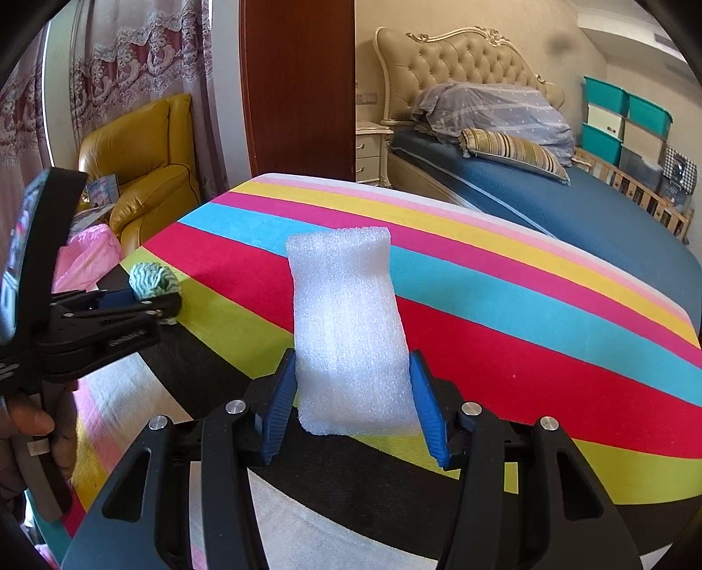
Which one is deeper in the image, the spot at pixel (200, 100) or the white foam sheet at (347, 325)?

The spot at pixel (200, 100), it's more distant.

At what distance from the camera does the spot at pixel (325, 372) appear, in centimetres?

Close to 11.7 centimetres.

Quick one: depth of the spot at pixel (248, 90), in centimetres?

45.6 centimetres or so.

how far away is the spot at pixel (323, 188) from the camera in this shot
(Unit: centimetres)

That's 37.2 centimetres.

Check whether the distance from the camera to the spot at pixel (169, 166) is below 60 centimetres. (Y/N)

N.

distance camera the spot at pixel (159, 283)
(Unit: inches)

7.1 inches, roughly.

